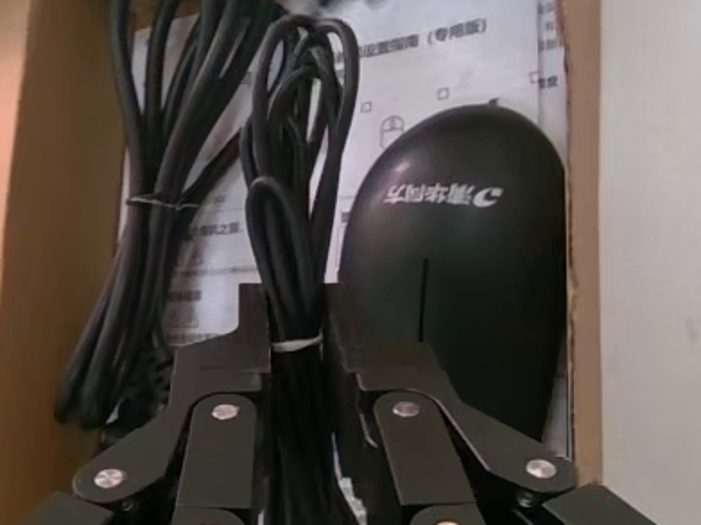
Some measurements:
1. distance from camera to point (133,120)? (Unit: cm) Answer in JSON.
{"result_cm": 25.8}
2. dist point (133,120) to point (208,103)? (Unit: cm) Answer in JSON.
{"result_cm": 2.6}
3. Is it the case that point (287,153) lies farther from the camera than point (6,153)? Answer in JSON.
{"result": false}
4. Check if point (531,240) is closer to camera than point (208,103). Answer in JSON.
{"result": true}
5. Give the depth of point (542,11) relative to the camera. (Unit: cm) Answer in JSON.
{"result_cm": 25.3}
